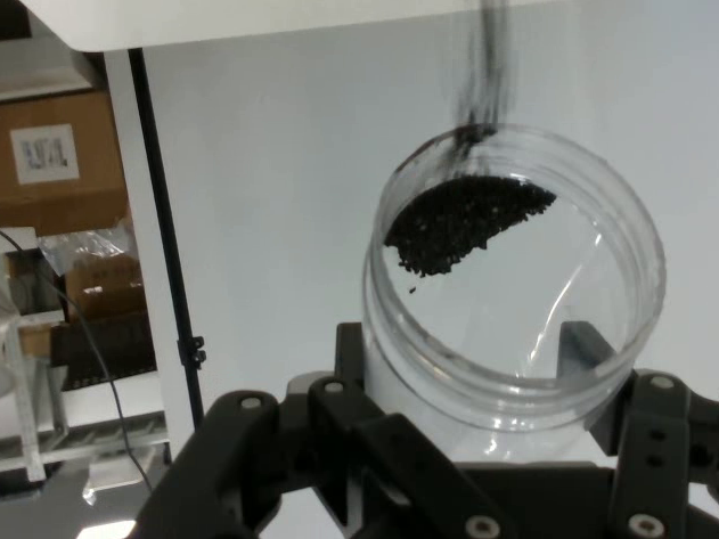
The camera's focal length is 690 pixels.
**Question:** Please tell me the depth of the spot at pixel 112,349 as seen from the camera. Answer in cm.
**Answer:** ~174.8cm

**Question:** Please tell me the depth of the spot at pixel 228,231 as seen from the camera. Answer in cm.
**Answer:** ~110.9cm

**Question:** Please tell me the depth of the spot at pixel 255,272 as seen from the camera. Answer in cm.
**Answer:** ~111.9cm

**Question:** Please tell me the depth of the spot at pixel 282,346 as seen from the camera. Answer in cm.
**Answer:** ~113.9cm

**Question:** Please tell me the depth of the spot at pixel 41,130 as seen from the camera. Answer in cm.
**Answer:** ~118.6cm

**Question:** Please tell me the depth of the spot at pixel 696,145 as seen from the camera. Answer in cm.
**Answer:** ~106.2cm

